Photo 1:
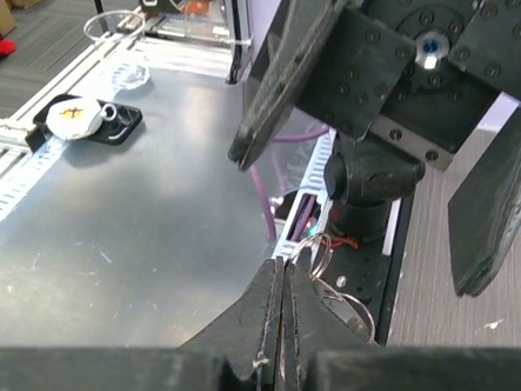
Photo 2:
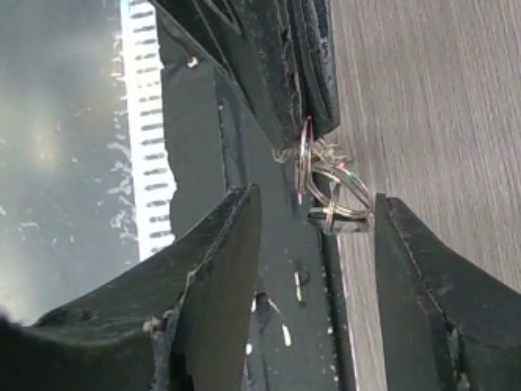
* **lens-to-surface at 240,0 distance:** 14.4 centimeters
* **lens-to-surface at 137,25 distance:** 46.4 centimeters
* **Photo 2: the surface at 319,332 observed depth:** 41.8 centimeters
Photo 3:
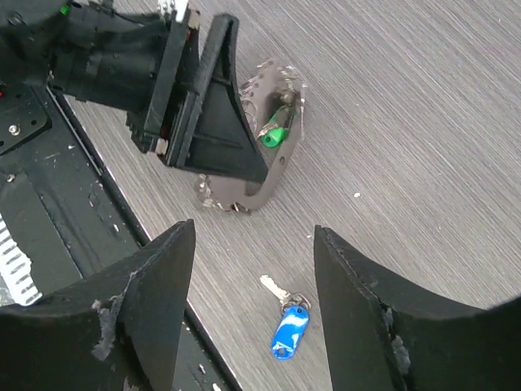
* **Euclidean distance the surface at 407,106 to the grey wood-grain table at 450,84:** 5.3 centimeters
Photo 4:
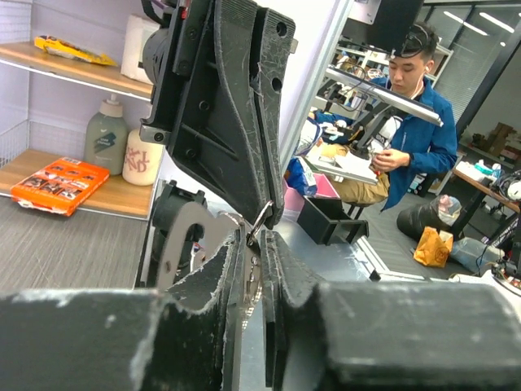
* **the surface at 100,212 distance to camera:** 63.1 centimeters
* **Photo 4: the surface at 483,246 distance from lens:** 312.5 centimeters
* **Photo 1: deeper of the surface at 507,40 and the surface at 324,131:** the surface at 324,131
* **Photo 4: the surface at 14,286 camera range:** 43.0 centimeters
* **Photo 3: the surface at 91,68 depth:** 21.3 centimeters
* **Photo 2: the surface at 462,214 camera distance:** 40.5 centimeters
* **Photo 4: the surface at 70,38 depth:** 64.9 centimeters
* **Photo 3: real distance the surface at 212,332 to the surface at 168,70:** 23.3 centimeters
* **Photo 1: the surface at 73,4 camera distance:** 287.1 centimeters
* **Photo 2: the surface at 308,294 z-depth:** 42.2 centimeters
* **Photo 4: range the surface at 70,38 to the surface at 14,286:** 50.1 centimeters
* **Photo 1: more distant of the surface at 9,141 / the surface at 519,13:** the surface at 9,141
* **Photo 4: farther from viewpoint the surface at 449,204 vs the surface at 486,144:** the surface at 486,144
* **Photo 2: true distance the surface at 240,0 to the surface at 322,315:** 30.6 centimeters
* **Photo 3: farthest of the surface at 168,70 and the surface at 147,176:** the surface at 147,176
